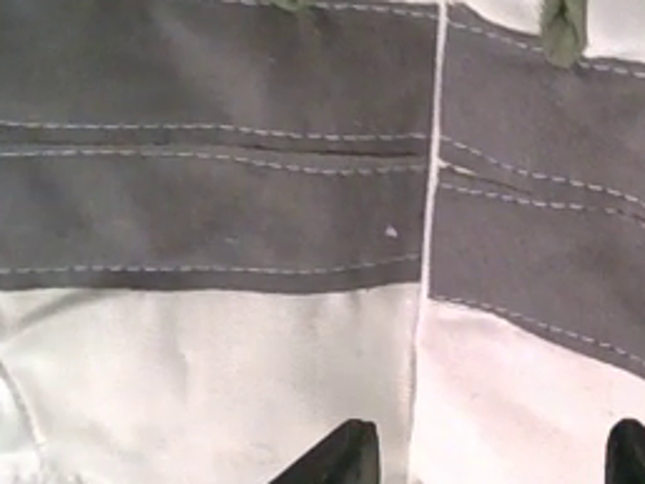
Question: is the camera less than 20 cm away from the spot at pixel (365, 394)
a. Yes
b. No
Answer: b.

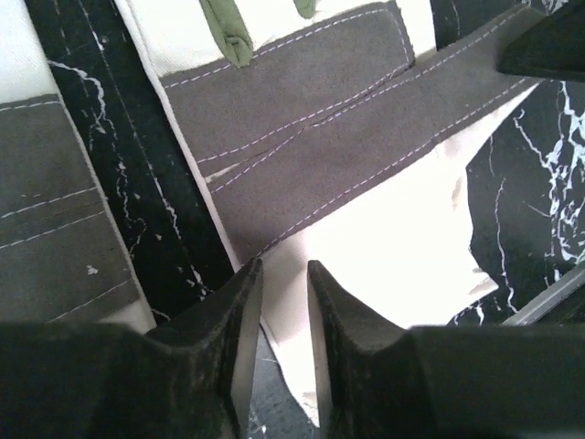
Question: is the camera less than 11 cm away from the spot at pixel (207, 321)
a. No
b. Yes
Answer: b.

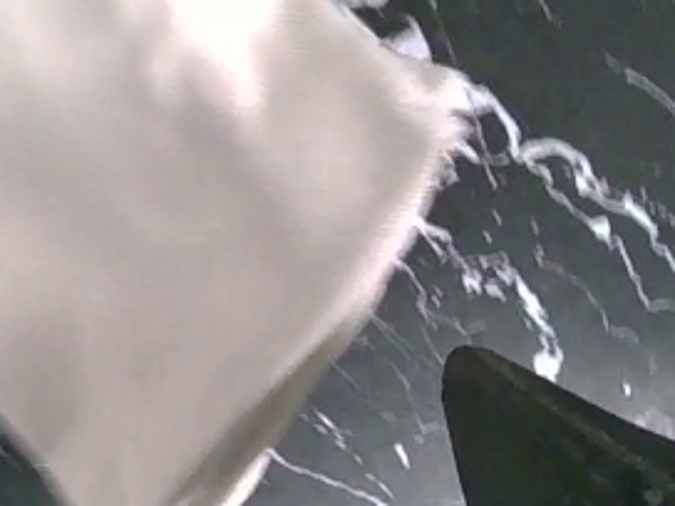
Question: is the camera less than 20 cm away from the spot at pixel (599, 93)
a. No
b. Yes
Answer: a.

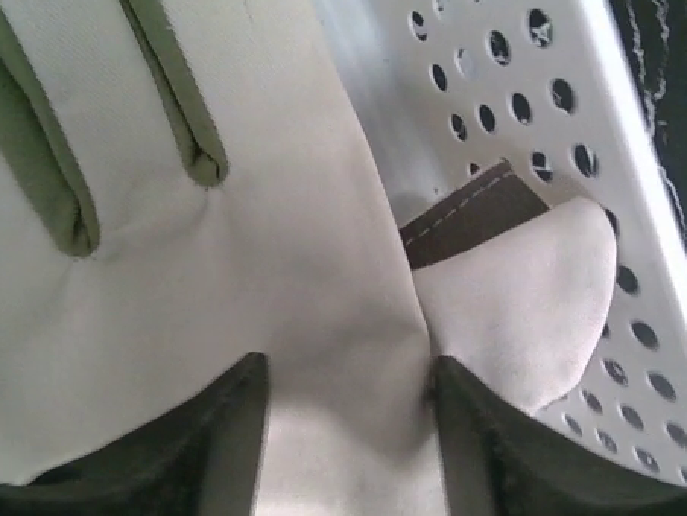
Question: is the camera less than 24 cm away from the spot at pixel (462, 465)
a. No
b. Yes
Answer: b.

